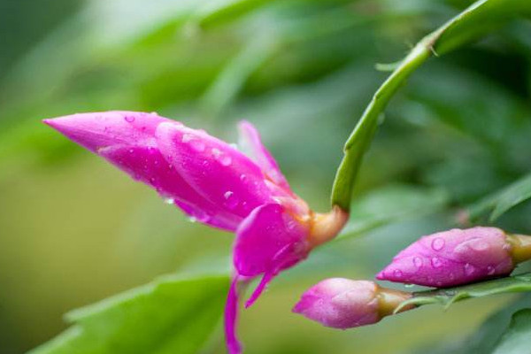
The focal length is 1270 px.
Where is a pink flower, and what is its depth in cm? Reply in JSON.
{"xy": [454, 258], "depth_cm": 19.3}
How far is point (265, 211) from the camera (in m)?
0.201
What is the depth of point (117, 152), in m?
0.200
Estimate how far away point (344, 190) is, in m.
0.209
